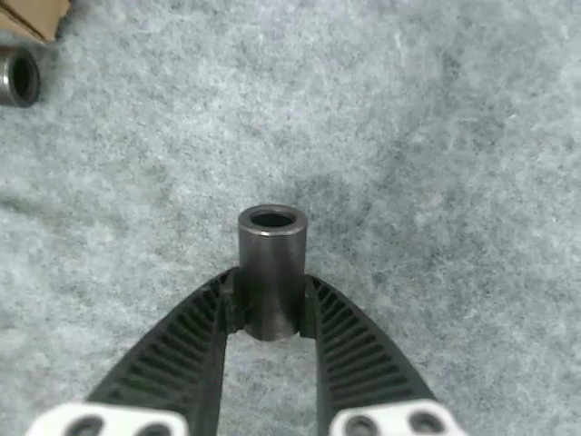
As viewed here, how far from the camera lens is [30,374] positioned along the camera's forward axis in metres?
0.133

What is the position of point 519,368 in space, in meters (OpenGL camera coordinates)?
(0.080, -0.054, -0.149)

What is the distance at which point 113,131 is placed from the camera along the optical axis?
0.452 feet

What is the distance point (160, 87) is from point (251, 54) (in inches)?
1.30

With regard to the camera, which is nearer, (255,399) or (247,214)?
(247,214)

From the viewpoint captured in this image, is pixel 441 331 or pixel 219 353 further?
pixel 441 331

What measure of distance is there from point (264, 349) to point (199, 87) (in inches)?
3.63

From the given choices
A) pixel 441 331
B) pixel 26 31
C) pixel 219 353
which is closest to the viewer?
pixel 219 353

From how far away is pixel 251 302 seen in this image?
0.118 m

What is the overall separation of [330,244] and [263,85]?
0.197 ft

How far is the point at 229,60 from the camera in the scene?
14.2 cm

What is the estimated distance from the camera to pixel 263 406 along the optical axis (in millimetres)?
139

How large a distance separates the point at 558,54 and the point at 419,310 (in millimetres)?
108

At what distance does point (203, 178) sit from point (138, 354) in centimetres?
6.7

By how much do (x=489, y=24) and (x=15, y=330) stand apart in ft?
0.638

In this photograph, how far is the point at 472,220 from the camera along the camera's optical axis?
0.148 m

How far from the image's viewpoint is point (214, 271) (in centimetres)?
14.0

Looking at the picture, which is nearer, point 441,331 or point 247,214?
point 247,214

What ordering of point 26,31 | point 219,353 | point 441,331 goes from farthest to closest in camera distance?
point 441,331, point 26,31, point 219,353

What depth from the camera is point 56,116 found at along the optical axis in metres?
0.136

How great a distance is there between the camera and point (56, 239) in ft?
0.443

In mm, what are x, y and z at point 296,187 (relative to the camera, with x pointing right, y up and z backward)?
(-1, 11, -143)

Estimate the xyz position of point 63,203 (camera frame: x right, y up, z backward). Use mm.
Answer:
(-78, 5, -136)
